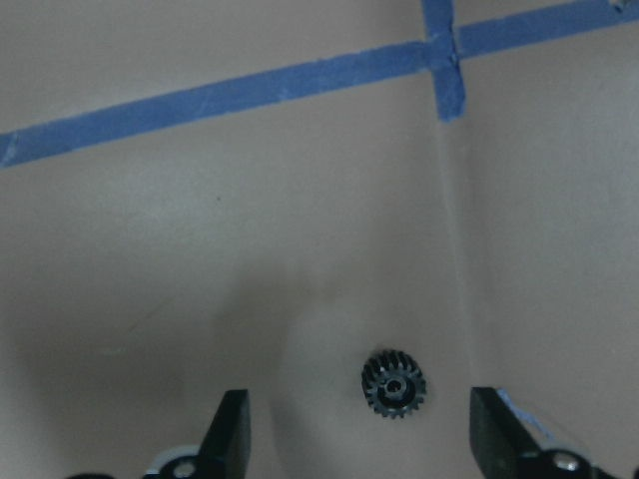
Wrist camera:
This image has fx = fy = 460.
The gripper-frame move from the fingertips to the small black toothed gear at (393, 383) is 13 millimetres to the right, 5 millimetres up and 7 millimetres forward.
